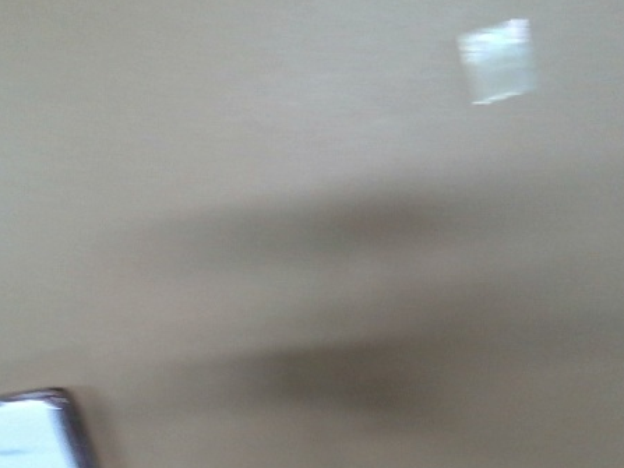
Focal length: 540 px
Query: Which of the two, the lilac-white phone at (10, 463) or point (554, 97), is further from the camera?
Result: lilac-white phone at (10, 463)
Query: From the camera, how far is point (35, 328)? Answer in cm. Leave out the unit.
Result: 29.2
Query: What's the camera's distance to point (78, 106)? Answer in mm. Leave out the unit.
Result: 265
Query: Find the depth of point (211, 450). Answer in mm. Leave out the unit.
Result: 290
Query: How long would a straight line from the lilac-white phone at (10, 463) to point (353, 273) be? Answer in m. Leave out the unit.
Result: 0.223
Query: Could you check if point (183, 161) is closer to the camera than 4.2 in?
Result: no
